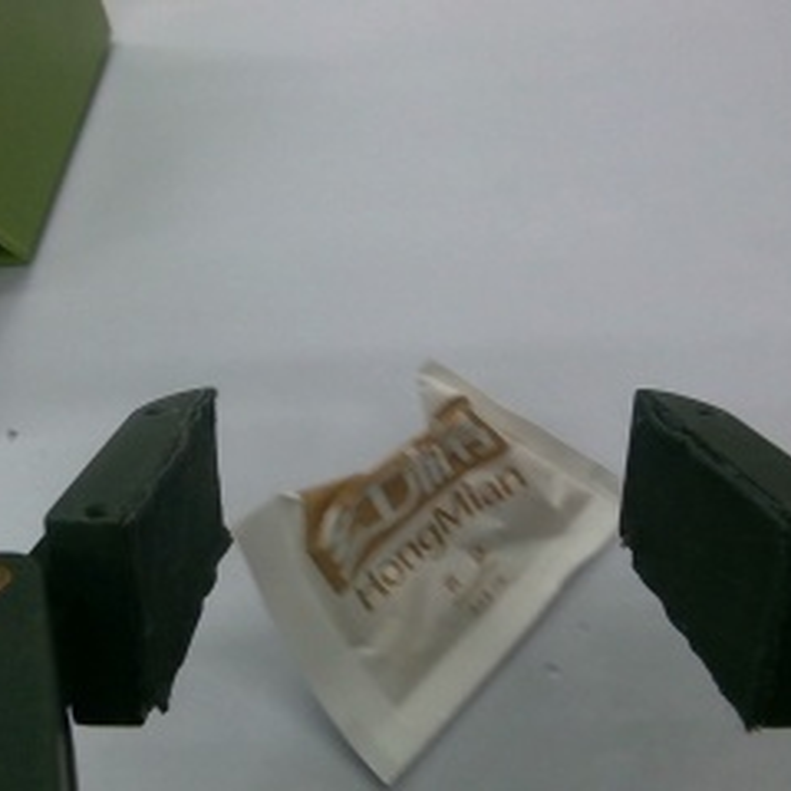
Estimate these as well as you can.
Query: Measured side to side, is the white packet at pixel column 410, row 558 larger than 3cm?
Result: Yes
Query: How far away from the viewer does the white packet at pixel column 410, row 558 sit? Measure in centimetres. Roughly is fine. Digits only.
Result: 13
